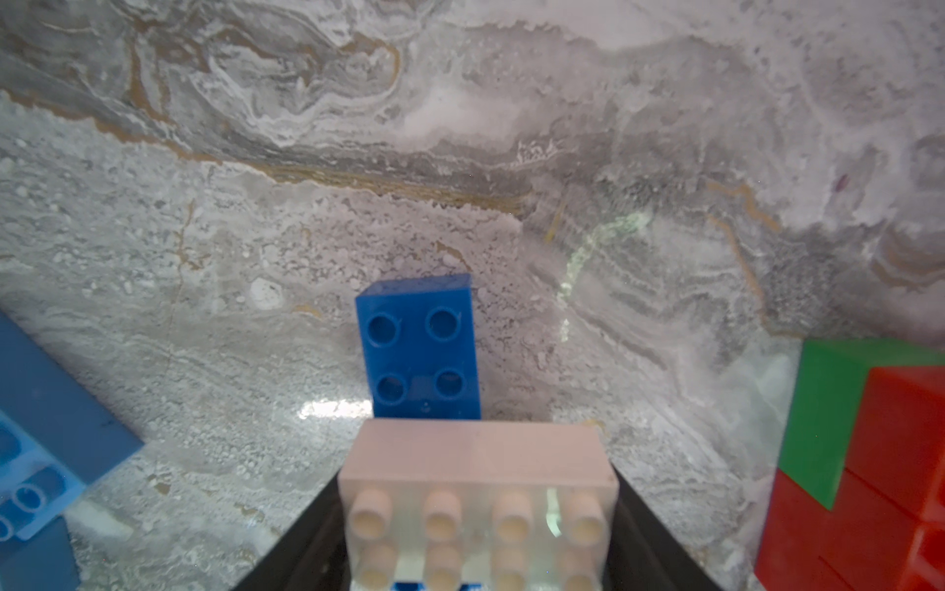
> Relative to the gripper in the camera image, which side does the green brick located at column 834, row 368 leave unoccupied, right or left?
left
> Numbering the items starting from the image's right edge, which gets number 1, the deeper blue block located at column 421, row 397 or the green brick located at column 834, row 368?
the green brick
